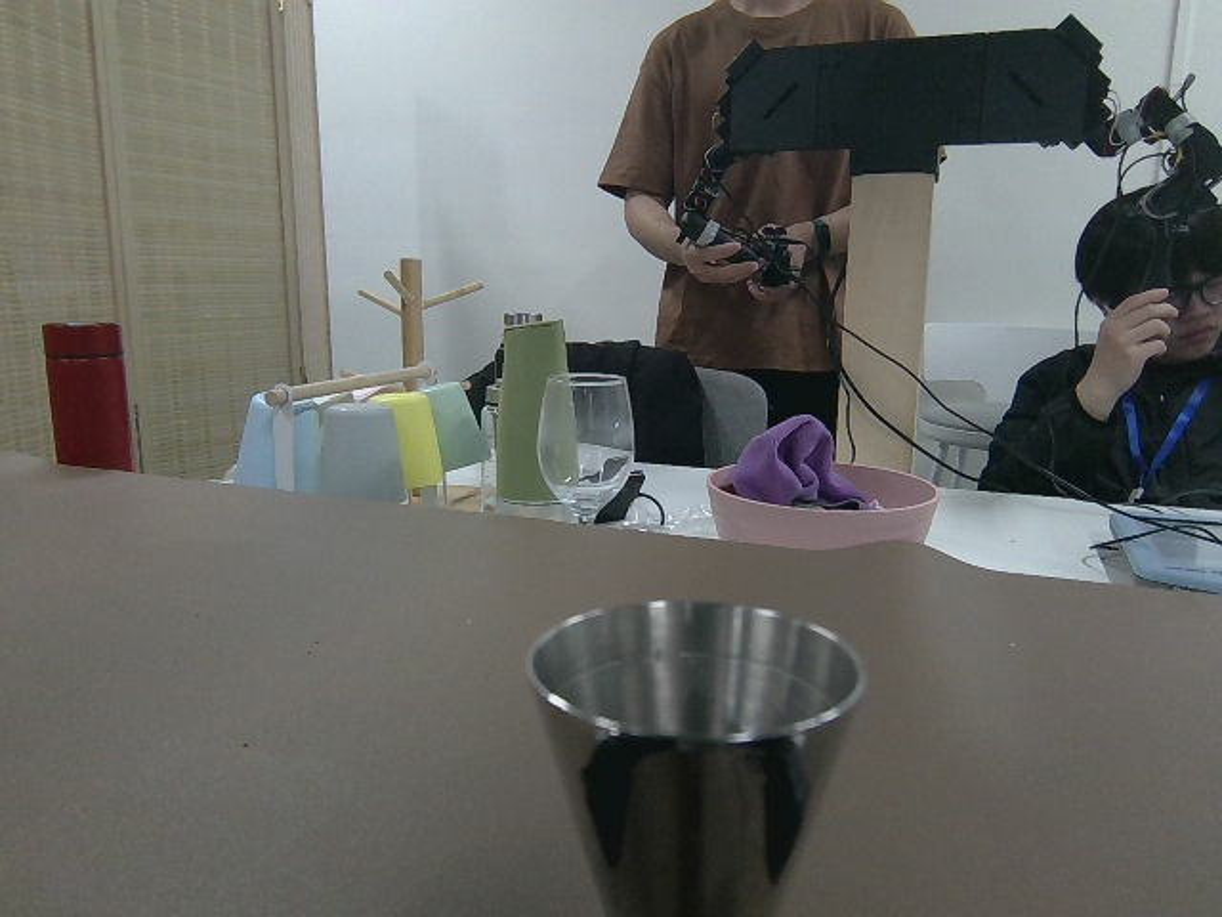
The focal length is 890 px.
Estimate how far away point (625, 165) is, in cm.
155.4
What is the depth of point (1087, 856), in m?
0.266
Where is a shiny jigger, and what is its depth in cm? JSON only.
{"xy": [697, 715], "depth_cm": 15.0}
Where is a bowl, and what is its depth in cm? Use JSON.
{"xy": [905, 511], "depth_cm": 70.0}
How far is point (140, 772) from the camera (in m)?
0.306
